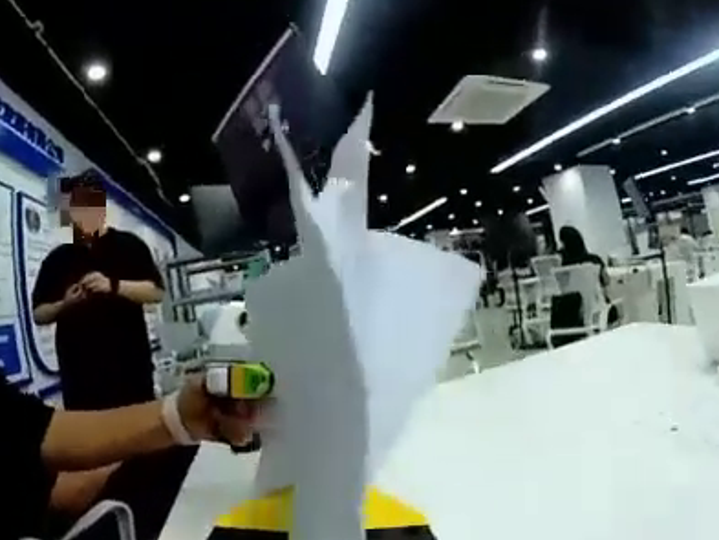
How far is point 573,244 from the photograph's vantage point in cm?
282.8

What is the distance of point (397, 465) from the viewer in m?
0.428

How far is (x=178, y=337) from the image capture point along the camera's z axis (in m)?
4.249

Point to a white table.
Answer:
[648,495]

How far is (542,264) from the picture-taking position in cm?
350.1

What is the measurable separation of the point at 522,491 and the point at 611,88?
14.998ft

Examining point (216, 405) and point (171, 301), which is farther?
point (171, 301)

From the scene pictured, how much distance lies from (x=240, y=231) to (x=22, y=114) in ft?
5.828

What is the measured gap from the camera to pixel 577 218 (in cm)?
515.8

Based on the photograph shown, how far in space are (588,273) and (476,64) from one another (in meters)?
2.093

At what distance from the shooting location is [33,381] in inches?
55.93

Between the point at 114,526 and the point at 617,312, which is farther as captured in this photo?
the point at 617,312

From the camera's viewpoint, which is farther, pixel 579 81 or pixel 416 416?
pixel 579 81

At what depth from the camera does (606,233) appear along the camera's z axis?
505.0 cm

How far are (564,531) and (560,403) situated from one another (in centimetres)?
31.6

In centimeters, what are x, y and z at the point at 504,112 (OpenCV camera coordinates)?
(145.1, -158.3, 342.2)

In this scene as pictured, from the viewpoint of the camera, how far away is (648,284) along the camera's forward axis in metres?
2.699

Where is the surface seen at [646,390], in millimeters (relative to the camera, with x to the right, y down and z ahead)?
(458, 169, 458)
